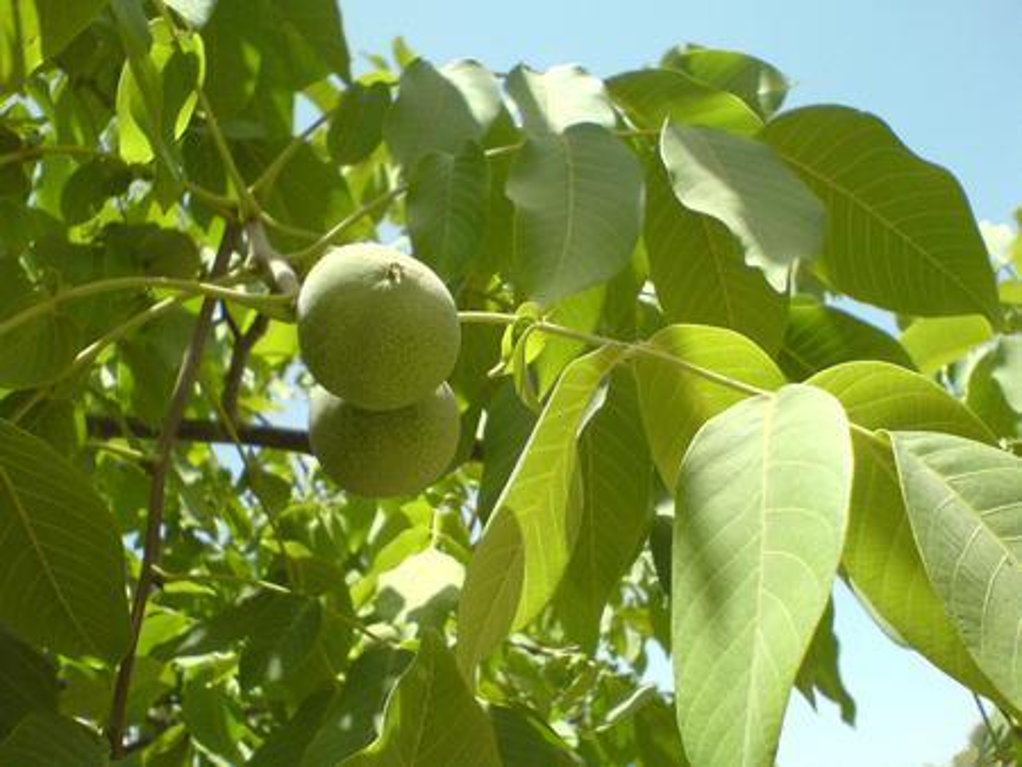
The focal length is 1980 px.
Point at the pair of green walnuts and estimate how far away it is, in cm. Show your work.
Pixel: (380, 368)
Edge pixels: (366, 243), (391, 495)
Size in the image = sqrt((391 - 366)^2 + (495 - 243)^2) = 253 px
True size: about 7.4 cm
Depth = focal length * true size / size in the image = 1980 * 7.4 / 253 = 57.9 cm
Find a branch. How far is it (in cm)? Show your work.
Pixel: (157, 489)
Edge pixels: (112, 752), (230, 225)
Size in the image = sqrt((230 - 112)^2 + (752 - 225)^2) = 540 px
True size: about 19.3 cm
Depth = focal length * true size / size in the image = 1980 * 19.3 / 540 = 70.8 cm
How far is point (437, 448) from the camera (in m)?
0.63
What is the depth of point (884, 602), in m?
0.50
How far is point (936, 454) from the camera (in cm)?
48.6
